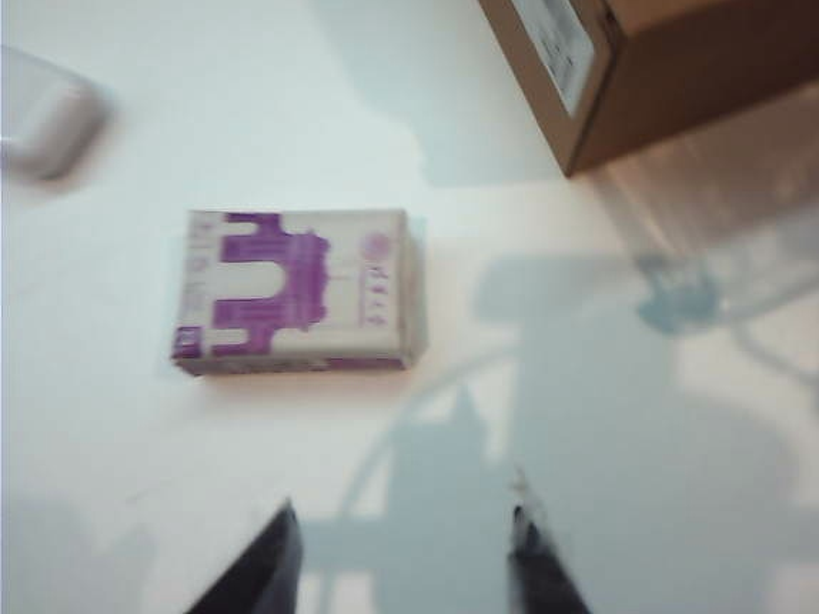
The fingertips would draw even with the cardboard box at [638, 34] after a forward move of 12.5 centimetres.
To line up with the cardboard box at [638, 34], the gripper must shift right.
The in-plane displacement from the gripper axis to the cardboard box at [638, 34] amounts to 5.5 centimetres to the right and 5.0 centimetres up.
